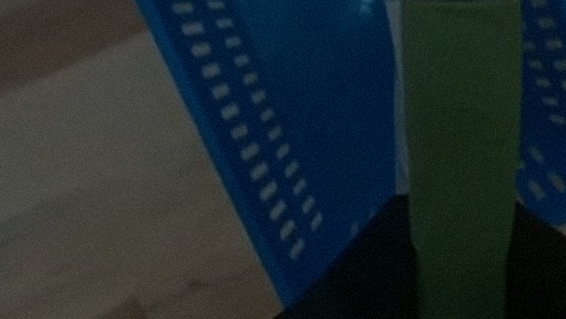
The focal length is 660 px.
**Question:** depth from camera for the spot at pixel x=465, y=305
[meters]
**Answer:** 0.084 metres

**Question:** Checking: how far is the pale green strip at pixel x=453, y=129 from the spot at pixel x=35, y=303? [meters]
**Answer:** 0.249 metres

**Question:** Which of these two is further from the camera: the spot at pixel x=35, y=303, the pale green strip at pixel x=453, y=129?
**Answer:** the spot at pixel x=35, y=303

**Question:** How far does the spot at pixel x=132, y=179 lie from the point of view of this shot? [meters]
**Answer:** 0.270 metres

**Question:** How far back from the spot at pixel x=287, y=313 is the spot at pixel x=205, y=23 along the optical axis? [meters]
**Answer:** 0.150 metres

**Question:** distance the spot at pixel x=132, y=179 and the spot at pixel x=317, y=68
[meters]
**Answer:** 0.085 metres

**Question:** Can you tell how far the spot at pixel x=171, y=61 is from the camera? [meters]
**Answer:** 0.195 metres

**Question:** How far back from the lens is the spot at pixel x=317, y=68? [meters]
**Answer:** 0.247 metres

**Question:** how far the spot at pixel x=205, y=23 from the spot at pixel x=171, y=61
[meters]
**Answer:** 0.031 metres

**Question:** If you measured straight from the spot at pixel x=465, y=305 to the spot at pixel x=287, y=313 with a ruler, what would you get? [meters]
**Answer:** 0.027 metres

